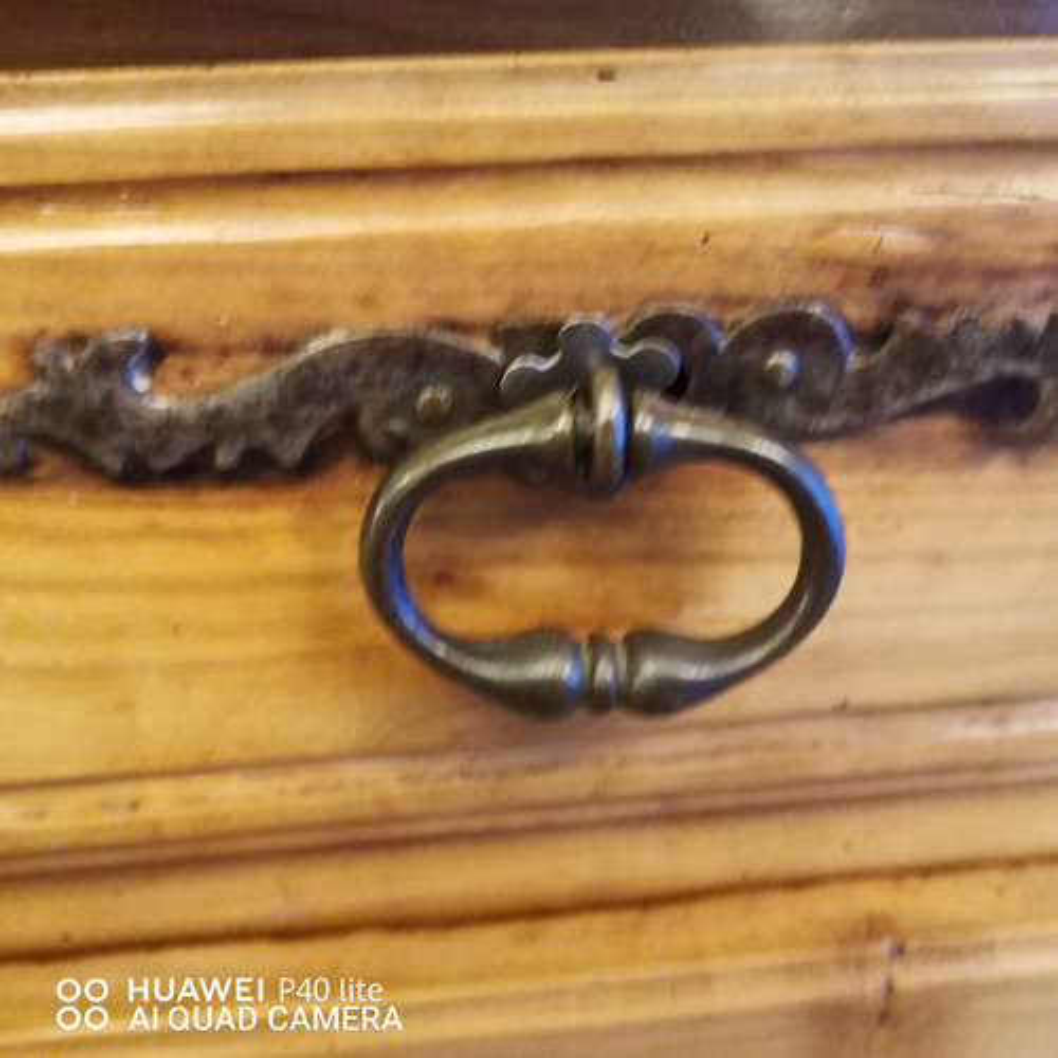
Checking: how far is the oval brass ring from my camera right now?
22.3cm or so.
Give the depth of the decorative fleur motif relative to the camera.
It's 23.3cm away.
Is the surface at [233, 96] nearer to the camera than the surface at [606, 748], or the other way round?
The surface at [233, 96], it seems.
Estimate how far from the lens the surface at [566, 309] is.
23.4cm, roughly.
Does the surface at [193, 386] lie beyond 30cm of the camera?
no
